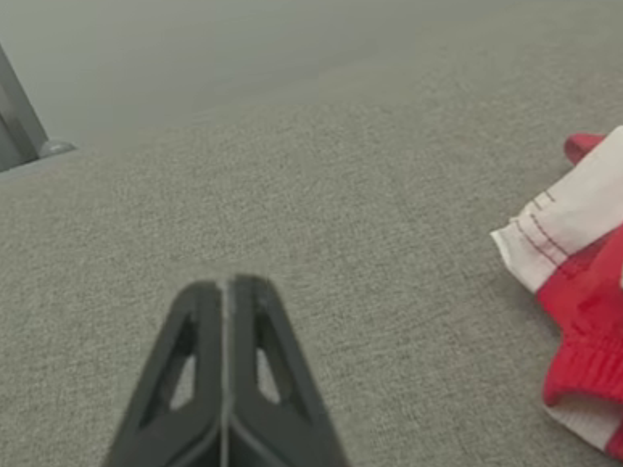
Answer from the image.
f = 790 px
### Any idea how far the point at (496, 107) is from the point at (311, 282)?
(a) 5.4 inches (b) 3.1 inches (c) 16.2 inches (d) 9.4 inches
a

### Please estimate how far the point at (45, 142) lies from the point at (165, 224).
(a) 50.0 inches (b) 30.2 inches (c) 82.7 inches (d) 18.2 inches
d

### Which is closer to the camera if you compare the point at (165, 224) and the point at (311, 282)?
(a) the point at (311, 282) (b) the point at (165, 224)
a

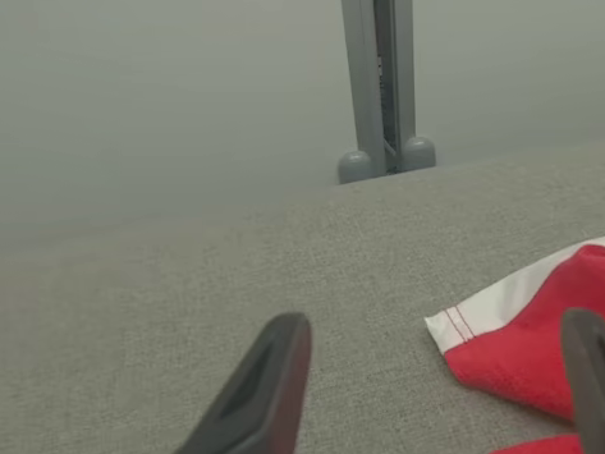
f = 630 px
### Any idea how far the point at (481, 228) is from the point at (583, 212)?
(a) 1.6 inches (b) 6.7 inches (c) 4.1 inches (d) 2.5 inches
d

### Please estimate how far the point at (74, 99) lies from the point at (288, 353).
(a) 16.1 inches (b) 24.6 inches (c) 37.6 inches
b

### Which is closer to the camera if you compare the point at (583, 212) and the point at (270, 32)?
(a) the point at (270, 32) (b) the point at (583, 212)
b

